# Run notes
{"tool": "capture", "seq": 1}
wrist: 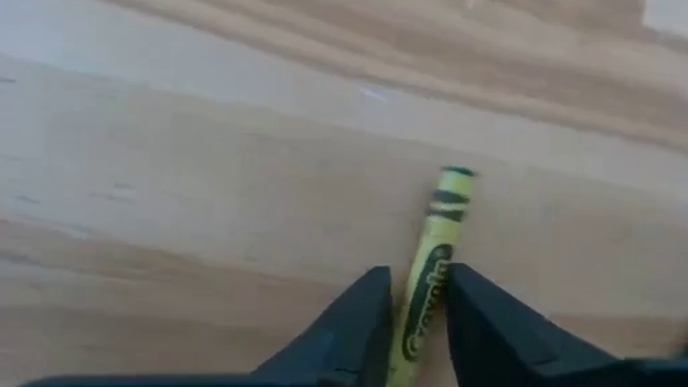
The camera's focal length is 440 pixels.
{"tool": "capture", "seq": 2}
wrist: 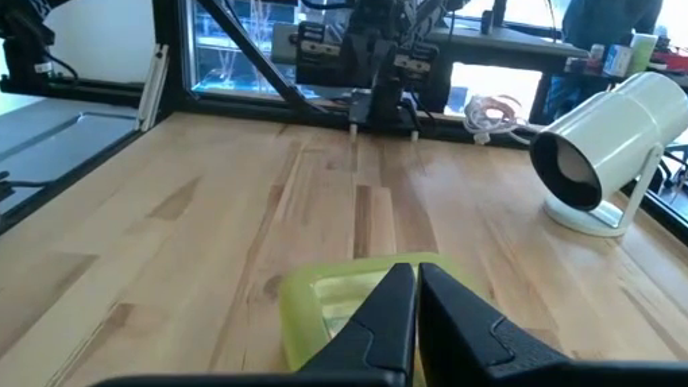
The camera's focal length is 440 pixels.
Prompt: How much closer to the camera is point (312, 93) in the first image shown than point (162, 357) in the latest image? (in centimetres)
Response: 19.9 centimetres

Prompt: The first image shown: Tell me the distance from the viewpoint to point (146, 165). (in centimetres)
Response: 9.7 centimetres

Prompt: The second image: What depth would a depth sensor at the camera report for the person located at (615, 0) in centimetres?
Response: 206.2 centimetres

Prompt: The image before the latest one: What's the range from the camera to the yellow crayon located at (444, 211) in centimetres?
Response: 9.5 centimetres

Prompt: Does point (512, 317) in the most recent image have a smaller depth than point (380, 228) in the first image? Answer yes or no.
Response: no

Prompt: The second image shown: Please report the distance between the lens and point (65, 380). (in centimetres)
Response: 27.7 centimetres

